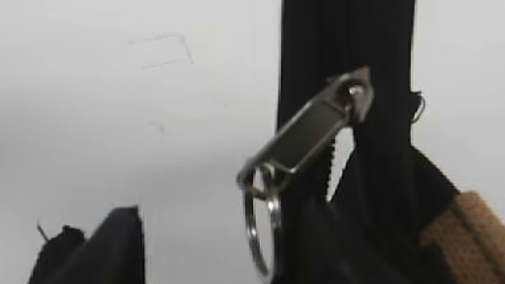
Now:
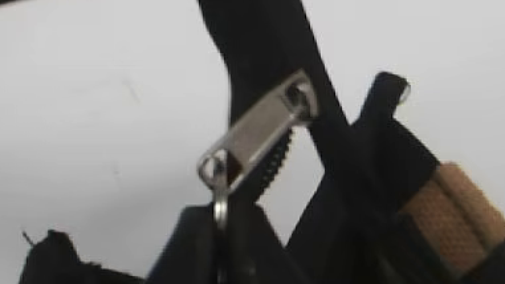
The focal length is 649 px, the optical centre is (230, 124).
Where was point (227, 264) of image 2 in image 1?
on the gripper
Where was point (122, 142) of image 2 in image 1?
[172, 104]
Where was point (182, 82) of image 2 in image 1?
[239, 51]
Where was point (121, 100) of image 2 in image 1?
[175, 60]
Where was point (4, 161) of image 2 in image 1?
[52, 107]
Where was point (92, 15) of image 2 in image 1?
out of view
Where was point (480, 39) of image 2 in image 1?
out of view
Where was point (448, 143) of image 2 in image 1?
out of view
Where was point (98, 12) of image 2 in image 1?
out of view
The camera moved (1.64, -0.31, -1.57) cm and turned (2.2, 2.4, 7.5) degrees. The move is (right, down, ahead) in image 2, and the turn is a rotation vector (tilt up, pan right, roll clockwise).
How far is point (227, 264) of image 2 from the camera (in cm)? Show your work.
Same point in image 1: it moves with the camera, so can't triangulate
Depth ≈ 10.7 cm
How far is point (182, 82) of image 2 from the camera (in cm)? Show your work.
Same point in image 1: (239, 51)
Lens distortion: small
Without the rotation = (239, 51) rotated by (-2.2, -2.4, -7.5) degrees = (204, 77)
Disparity in x = 204 − 182 = 22 px
Pixels from centre = 204 − 230 = -26 px
Depth = (focal length × move right − pixels from centre × move ahead) ÷ disparity = (649 × 1.64 − (-26) × (-1.57)) ÷ 22 = (1064.36 − 40.82) ÷ 22 = 1023.54 ÷ 22 = 46.5 cm
